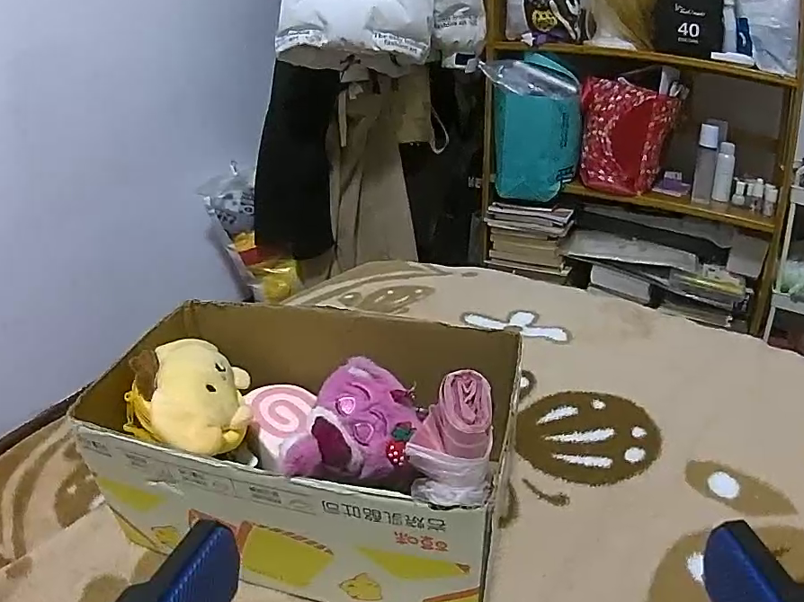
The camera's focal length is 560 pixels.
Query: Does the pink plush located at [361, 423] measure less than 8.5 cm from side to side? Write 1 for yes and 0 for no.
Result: 1
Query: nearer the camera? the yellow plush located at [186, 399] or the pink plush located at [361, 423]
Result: pink plush
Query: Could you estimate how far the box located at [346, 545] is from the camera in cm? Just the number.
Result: 25.2
